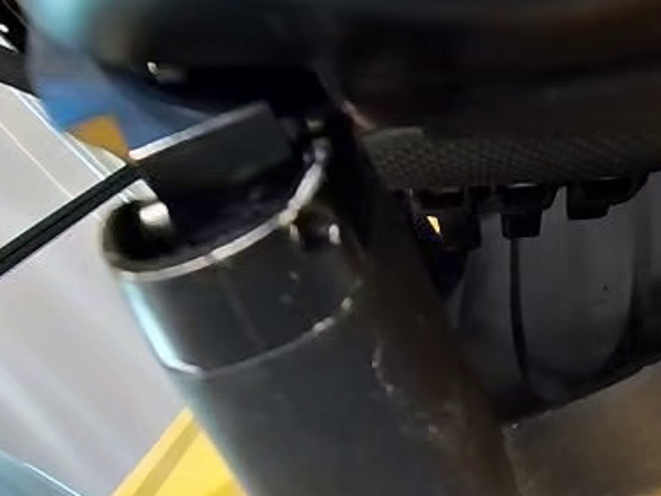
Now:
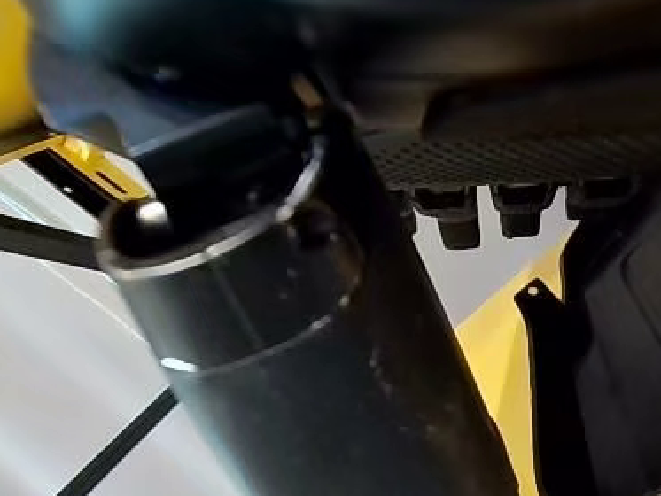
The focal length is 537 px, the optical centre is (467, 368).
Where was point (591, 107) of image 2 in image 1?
on the gripper
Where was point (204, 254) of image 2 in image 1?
on the gripper
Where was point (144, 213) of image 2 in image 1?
on the gripper
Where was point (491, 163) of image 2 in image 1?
on the gripper
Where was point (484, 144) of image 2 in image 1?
on the gripper
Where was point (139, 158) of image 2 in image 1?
on the gripper
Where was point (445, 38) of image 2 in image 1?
on the gripper
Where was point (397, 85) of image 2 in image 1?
on the gripper
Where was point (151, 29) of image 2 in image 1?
on the gripper
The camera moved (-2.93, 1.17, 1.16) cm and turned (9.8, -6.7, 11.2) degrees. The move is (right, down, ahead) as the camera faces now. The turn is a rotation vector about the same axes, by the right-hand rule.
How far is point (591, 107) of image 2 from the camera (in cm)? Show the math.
In image 1: it moves with the camera, so can't triangulate
Depth by eye ≈ 5.9 cm
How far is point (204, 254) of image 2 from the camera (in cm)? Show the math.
In image 1: it moves with the camera, so can't triangulate
Depth by eye ≈ 4.9 cm
